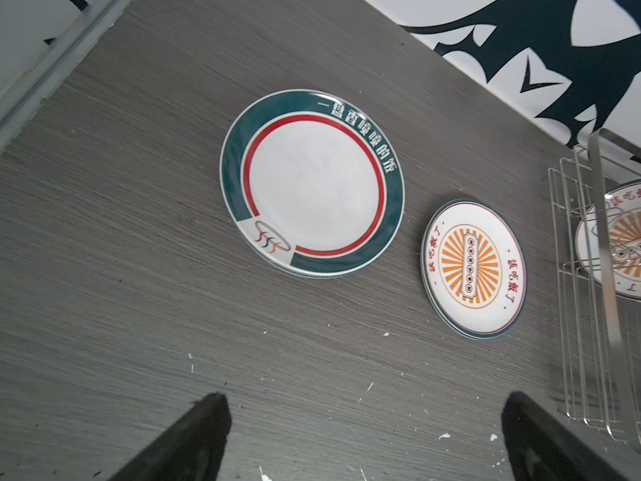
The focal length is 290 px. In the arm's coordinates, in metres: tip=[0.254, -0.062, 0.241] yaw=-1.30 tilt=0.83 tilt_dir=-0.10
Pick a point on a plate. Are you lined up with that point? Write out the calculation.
Plate: at (310, 167)
Spot straight below the gripper: (279, 363)
Offset right in the picture ≈ 0.017 m
Offset up in the picture ≈ 0.199 m
Picture right, in the arm's axes = (cos(yaw), sin(yaw)) = (cos(-1.30), sin(-1.30)) = (0.267, -0.964)
Picture up, in the arm's axes = (-sin(yaw), cos(yaw)) = (0.964, 0.267)
Move = offset right × picture right + offset up × picture up = 0.017 × (0.267, -0.964) + 0.199 × (0.964, 0.267) = (0.196, 0.037) m
Target = tip + move = (0.254, -0.062) + (0.196, 0.037) = (0.450, -0.025) m
Distance to move = √(0.196² + 0.037²) = 0.199 m
Lined up (within 0.02 m)? 0.199 ≥ 0.02, so no
